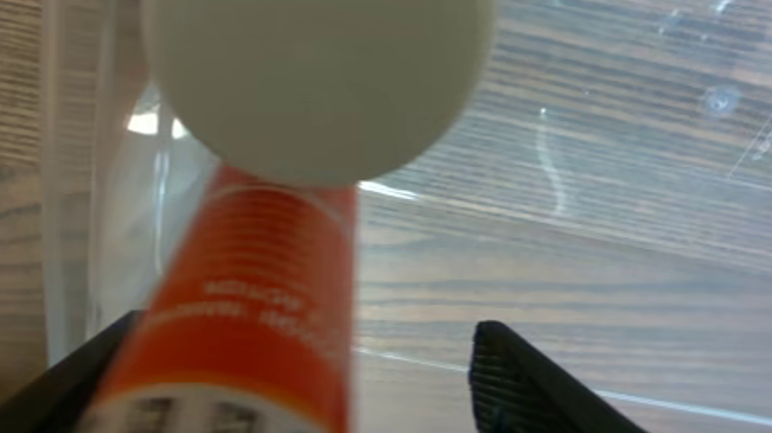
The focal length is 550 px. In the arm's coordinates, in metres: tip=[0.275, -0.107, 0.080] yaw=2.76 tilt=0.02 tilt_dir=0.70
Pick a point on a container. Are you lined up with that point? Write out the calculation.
Container: at (617, 216)
Going straight down, the gripper lands at: (315, 127)
Gap right in the picture: about 0.106 m
Gap up in the picture: about -0.033 m
Picture right, in the arm's axes = (cos(yaw), sin(yaw)) = (cos(2.76), sin(2.76)) = (-0.928, 0.372)
Picture up, in the arm's axes = (-sin(yaw), cos(yaw)) = (-0.372, -0.928)
Move = gap right * picture right + gap up * picture up = 0.106 * (-0.928, 0.372) + (-0.033) * (-0.372, -0.928) = (-0.086, 0.070) m
Goal = tip + move = (0.275, -0.107) + (-0.086, 0.070) = (0.189, -0.037) m
Distance to move = sqrt((-0.086)^2 + 0.070^2) = 0.111 m
Lined up (within 0.02 m)? 0.111 >= 0.02, so no
